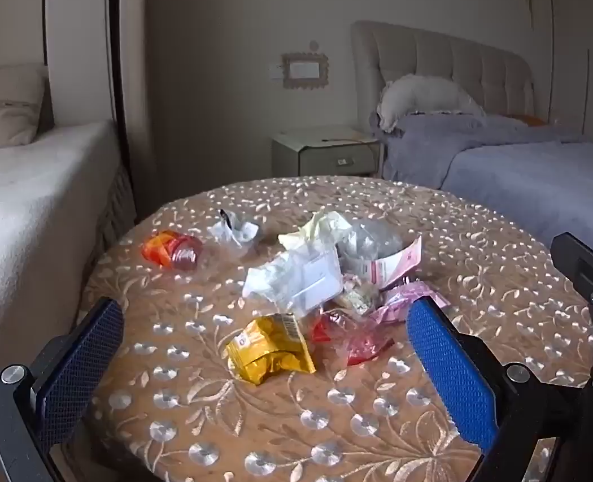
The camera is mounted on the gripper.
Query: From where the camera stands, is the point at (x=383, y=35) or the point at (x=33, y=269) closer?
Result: the point at (x=33, y=269)
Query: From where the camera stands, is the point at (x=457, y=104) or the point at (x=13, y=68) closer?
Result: the point at (x=13, y=68)
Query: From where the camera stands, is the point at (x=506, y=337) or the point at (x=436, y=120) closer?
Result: the point at (x=506, y=337)
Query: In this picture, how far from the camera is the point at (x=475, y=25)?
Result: 1.98 meters
